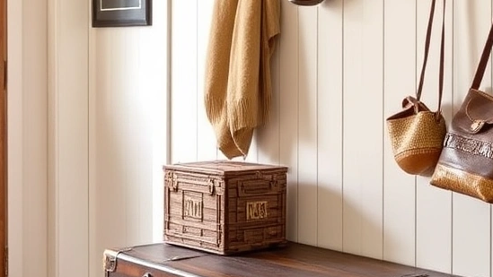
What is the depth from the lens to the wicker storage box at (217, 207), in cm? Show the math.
Edges: (164, 207), (286, 207)
True size parallel to the image plane ≈ 36.1 cm
Size in the image = 286 − 164 = 122 px
Focal length ≈ 1040 px
Distance from the camera = focal length × true size / size in the image = 1040 × 36.1 / 122 = 307.7 cm
